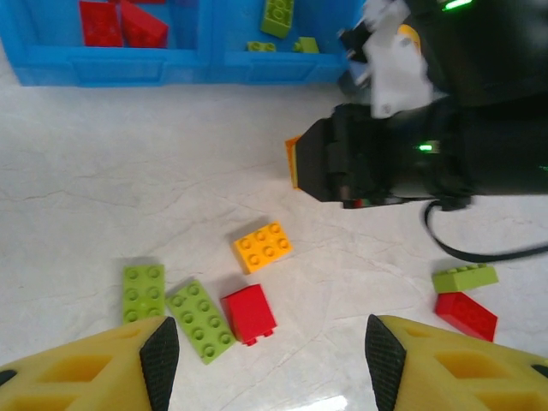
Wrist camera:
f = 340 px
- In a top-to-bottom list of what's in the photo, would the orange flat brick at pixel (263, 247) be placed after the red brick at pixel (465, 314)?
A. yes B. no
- B
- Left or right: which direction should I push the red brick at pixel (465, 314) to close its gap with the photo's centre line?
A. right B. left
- B
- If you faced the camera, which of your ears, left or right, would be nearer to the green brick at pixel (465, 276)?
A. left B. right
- A
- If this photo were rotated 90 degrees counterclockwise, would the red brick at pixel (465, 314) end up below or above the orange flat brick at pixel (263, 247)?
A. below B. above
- B
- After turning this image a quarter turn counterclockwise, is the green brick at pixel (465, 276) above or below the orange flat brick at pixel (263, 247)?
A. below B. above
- B
